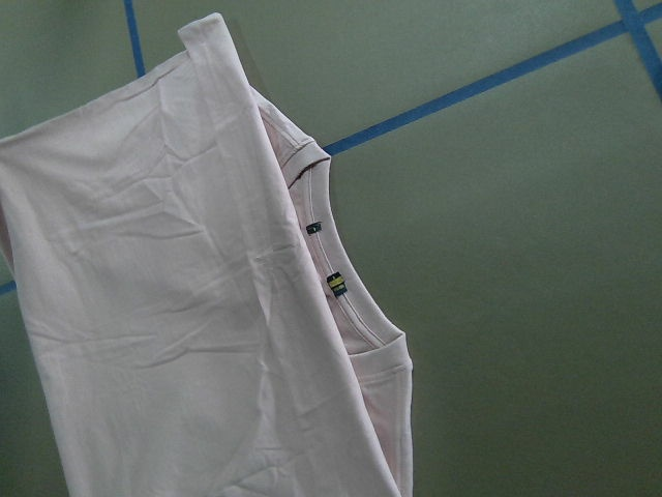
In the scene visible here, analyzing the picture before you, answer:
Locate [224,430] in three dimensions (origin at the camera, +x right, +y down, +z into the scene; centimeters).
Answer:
(-8.2, 14.0, 36.6)

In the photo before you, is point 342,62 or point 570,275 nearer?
point 570,275

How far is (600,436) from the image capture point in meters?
0.296

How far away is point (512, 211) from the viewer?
33.5 cm

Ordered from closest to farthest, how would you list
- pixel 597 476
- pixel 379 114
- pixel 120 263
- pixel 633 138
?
pixel 597 476, pixel 633 138, pixel 379 114, pixel 120 263

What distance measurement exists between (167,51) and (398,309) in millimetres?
341

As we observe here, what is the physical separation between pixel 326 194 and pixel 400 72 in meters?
0.113

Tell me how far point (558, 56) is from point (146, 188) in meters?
0.348

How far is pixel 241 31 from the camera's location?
442mm

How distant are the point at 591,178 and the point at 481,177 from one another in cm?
7.1

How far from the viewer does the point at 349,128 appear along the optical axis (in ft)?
1.276

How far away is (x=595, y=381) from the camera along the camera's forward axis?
0.302 m

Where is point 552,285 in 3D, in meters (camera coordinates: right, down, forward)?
(0.147, 0.026, 0.319)

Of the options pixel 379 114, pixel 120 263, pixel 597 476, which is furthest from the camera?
pixel 120 263

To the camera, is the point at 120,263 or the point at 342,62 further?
the point at 120,263

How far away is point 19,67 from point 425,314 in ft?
1.769

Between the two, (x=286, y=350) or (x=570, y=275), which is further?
(x=286, y=350)

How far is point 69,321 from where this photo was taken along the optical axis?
43.5cm

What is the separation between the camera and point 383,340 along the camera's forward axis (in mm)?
351

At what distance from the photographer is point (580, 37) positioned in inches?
13.19

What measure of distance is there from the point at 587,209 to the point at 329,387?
21.6 centimetres

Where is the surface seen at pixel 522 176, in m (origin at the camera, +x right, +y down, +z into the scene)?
(0.134, -0.049, 0.336)

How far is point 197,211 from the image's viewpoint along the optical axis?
1.329 ft
